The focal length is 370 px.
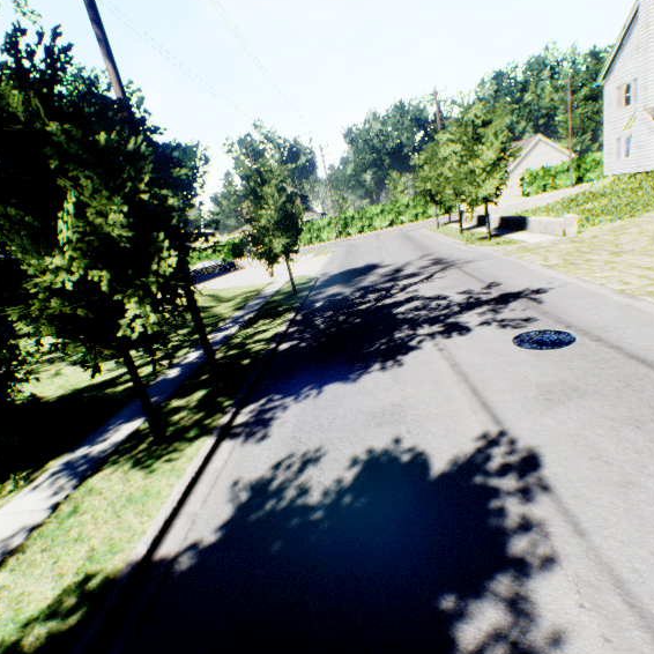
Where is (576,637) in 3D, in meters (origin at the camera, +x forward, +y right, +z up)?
(2.72, 1.86, -2.32)

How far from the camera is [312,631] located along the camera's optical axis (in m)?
3.17

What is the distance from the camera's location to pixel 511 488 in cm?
417

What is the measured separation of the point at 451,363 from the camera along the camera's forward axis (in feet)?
24.6

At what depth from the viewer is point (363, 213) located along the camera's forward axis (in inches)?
1999

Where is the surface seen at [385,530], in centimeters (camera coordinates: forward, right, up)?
(399, 64, -222)

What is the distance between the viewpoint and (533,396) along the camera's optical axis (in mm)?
5773

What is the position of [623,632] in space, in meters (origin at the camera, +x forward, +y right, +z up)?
(2.68, 2.18, -2.25)

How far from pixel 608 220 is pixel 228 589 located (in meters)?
22.3

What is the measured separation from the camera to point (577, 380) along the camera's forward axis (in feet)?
19.5

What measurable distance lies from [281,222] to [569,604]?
1573cm

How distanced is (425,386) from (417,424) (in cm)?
124

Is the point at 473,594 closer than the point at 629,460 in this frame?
Yes

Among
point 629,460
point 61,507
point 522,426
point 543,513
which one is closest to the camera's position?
point 543,513

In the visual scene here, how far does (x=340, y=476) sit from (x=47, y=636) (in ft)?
11.1

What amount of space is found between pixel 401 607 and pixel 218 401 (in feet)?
18.9

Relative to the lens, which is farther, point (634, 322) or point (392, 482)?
point (634, 322)

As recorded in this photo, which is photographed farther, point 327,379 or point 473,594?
point 327,379

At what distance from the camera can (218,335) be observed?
13770mm

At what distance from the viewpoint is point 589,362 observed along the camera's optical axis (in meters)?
6.37

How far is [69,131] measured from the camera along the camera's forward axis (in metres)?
5.37

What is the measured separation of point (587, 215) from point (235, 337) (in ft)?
69.4

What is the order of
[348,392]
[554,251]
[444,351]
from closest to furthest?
[348,392] → [444,351] → [554,251]
